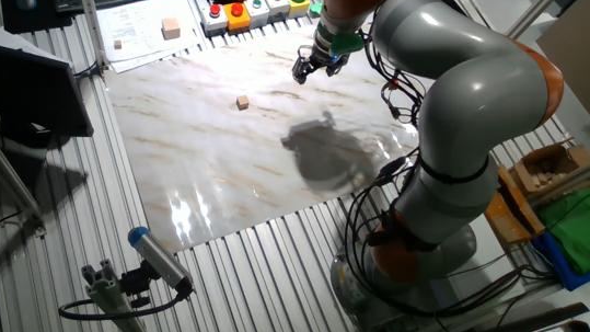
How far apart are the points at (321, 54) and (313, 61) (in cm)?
4.5
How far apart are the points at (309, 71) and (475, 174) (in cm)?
56.8
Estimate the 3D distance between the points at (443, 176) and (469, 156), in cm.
7.5
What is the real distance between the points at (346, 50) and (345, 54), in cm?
0.9
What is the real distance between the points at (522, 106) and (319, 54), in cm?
56.7
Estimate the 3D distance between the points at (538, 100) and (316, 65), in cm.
60.8
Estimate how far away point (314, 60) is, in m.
1.237
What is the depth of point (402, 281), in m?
0.967
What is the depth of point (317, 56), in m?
1.214
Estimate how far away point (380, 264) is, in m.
0.973
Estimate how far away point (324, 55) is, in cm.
119.7
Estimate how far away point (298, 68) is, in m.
1.253
